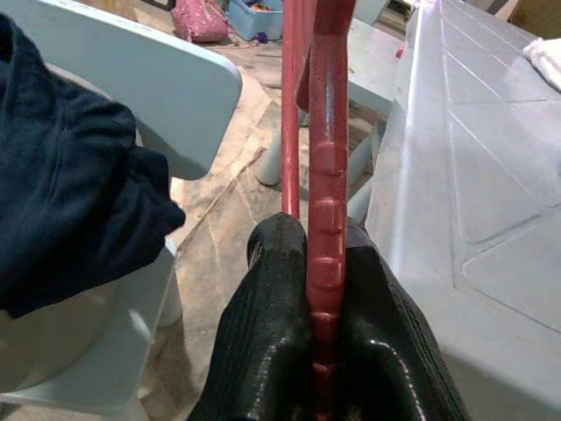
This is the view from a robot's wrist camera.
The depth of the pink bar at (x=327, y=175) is 6 centimetres.
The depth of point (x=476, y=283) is 14 centimetres.
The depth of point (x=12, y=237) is 21 centimetres.
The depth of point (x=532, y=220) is 19 centimetres.
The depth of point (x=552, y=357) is 13 centimetres.
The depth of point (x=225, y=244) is 96 centimetres.
